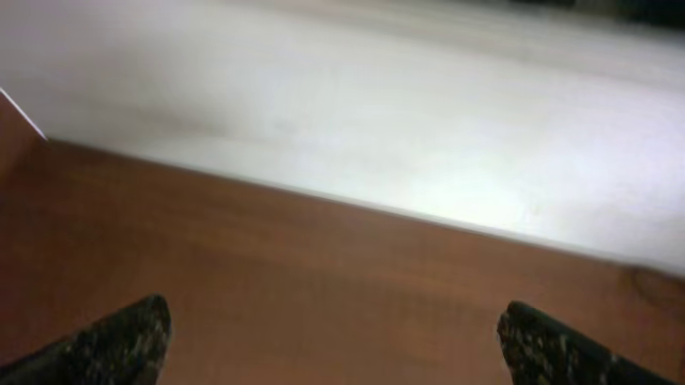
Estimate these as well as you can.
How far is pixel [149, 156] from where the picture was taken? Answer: Looks like 706 mm.
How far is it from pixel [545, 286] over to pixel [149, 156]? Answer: Looks like 811 mm.
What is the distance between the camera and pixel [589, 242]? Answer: 655 mm.
